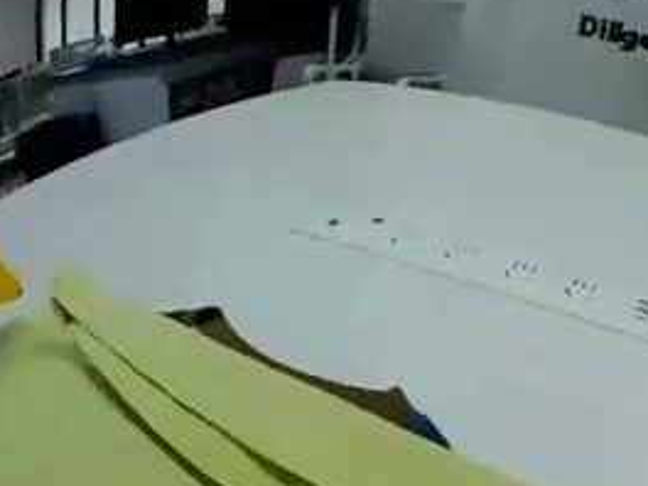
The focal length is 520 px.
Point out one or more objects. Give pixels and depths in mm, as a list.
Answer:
- brown template (376,403): 208 mm

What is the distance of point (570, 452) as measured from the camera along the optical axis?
0.18 m

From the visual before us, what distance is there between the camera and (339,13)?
2393 millimetres

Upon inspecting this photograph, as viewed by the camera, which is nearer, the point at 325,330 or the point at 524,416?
the point at 524,416

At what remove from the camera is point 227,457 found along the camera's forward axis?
18.5 centimetres

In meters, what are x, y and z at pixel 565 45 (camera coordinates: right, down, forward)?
(1.037, -0.990, 2.147)

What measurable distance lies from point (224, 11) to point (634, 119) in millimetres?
2892

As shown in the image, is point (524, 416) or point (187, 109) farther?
point (187, 109)

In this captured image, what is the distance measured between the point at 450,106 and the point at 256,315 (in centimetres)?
62.4

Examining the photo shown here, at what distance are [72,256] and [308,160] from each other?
0.838 feet

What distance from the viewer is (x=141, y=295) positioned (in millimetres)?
319

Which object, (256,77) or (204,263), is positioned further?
(256,77)

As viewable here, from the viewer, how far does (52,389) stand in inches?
9.29

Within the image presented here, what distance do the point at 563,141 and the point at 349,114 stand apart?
30.2 centimetres

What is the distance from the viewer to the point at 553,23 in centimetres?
215.1

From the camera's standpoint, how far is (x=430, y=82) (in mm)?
1944

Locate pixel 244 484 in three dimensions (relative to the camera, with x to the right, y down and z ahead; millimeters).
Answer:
(-33, 84, 174)

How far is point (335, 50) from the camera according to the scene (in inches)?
98.61
